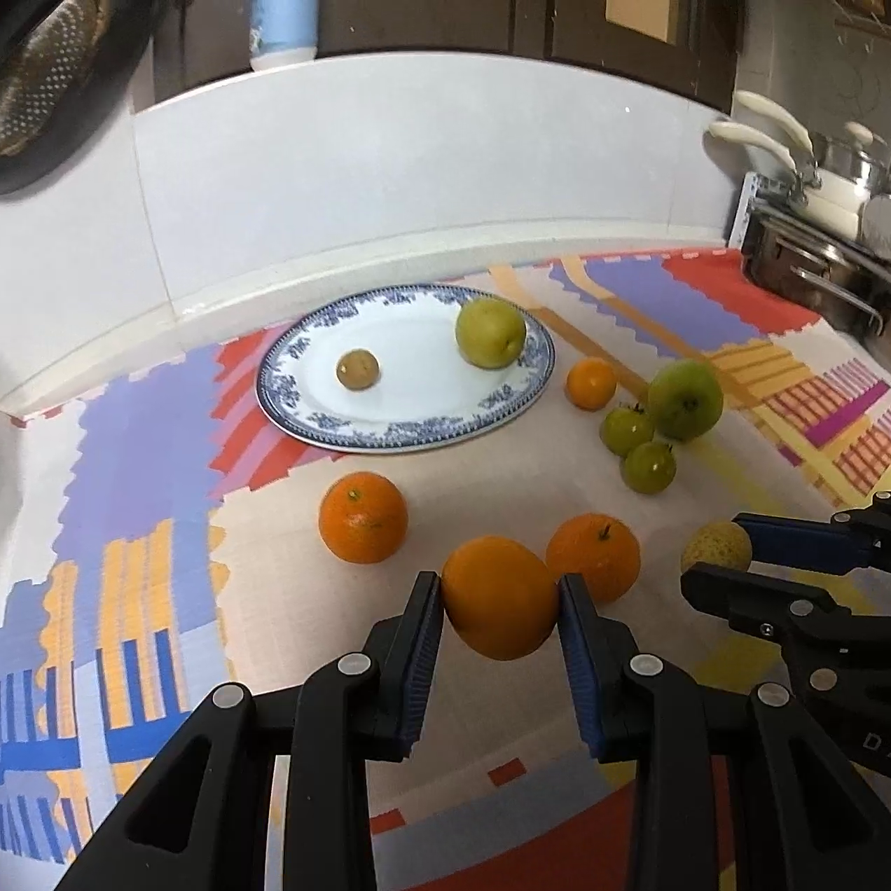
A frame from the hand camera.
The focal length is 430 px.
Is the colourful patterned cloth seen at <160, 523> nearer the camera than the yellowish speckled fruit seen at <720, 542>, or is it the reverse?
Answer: It looks like the yellowish speckled fruit is nearer.
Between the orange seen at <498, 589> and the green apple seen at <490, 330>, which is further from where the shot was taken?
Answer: Probably the green apple.
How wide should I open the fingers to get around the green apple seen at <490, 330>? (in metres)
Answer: 0.05 m, roughly.
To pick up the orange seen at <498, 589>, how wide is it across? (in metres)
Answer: My estimate is 0.03 m.
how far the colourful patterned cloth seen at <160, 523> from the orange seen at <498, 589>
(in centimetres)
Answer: Around 22 cm.
